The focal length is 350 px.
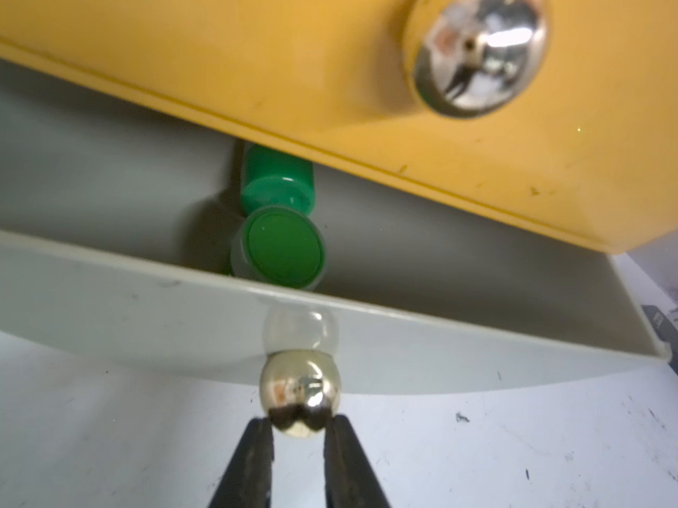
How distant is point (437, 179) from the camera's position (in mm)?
95

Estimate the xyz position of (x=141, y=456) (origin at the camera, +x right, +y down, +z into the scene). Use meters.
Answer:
(-0.071, 0.067, 0.123)

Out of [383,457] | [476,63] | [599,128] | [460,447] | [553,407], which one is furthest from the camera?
[553,407]

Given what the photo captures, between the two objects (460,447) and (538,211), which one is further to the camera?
(460,447)

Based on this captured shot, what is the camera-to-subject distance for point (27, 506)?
4.09 inches

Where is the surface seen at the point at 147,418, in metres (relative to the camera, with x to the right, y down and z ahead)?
(-0.072, 0.057, 0.129)

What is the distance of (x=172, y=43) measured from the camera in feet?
0.198

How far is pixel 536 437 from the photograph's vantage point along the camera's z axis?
0.213 m

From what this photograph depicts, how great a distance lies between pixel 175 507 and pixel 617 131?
0.165 m

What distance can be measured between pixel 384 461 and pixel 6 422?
0.145 meters

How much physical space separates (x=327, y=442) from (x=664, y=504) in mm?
257

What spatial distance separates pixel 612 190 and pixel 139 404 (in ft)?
0.544

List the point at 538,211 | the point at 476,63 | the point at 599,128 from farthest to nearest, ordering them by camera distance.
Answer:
the point at 538,211, the point at 599,128, the point at 476,63

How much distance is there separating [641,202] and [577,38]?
6.5 centimetres

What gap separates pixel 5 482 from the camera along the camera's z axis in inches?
4.08

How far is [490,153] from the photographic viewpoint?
0.088 meters

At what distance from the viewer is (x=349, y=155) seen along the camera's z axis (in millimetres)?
85

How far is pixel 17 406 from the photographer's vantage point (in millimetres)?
112

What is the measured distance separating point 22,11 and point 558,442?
0.909ft

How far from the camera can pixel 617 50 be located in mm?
69

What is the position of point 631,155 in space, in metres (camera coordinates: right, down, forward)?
(0.069, -0.023, 0.093)

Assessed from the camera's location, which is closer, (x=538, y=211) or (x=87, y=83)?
(x=87, y=83)

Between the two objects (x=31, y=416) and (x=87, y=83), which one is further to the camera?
(x=31, y=416)
